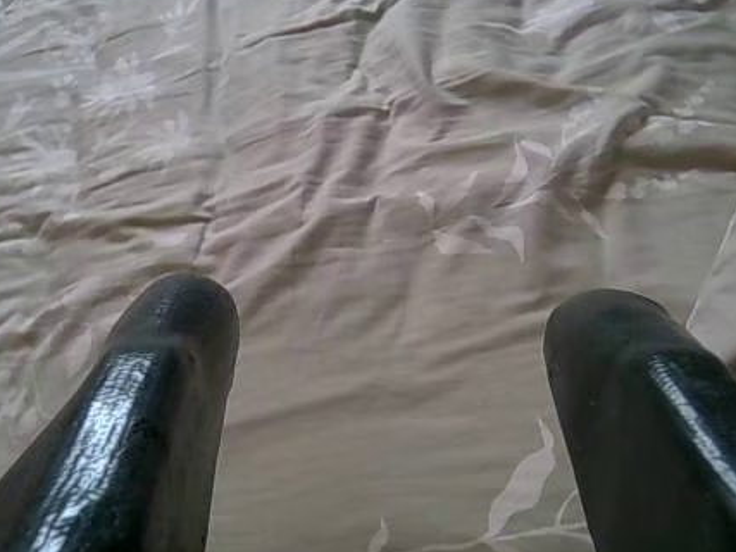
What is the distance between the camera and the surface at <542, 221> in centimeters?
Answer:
47.6
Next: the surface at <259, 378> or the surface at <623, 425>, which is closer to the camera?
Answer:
surface at <623, 425>
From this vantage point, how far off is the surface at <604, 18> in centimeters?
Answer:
57.7
